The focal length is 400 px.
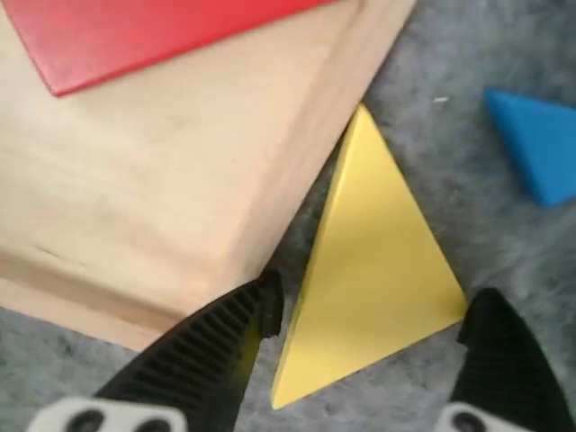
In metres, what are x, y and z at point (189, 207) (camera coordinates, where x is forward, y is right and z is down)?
(0.111, -0.030, -0.002)

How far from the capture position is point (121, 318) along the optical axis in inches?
4.83

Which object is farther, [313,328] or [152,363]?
[313,328]

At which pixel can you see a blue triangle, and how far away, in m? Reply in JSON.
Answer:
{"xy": [540, 144], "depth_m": 0.097}

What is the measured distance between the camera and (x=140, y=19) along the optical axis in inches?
3.57

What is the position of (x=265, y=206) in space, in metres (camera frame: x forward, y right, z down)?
(0.109, -0.009, -0.003)

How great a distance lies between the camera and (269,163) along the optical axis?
0.344 feet

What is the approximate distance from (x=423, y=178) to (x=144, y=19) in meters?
0.078

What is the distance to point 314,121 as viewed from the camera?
0.101 meters

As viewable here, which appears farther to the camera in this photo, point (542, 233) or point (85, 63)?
point (542, 233)

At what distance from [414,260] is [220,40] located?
74 mm

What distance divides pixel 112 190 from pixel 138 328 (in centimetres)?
4.3

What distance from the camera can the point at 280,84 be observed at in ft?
0.324

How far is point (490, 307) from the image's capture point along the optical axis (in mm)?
103

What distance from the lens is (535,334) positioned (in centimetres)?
12.9

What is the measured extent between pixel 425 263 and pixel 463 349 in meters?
0.040

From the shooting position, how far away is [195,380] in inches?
3.24

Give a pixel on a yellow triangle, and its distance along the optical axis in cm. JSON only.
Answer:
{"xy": [374, 261], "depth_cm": 11.0}
